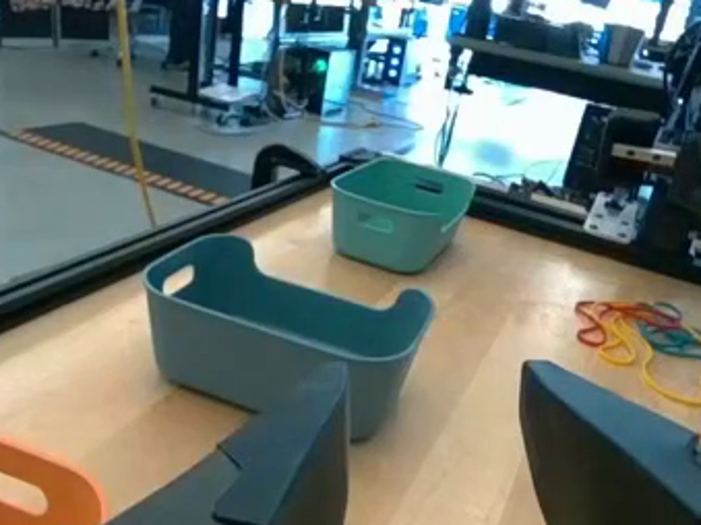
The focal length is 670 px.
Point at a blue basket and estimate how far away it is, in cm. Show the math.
Location: (249, 329)
Opposite edges: (147, 295), (407, 371)
Apparent size = sqrt((407 - 147)**2 + (371 - 295)**2) = 271 px
True size ~ 13.9 cm
Depth = focal length * true size / apparent size = 670 * 13.9 / 271 = 34.4 cm
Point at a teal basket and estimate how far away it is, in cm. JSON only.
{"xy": [418, 226], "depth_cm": 55.0}
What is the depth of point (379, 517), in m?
0.312
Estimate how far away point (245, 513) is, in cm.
6.1
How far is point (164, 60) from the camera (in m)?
5.045
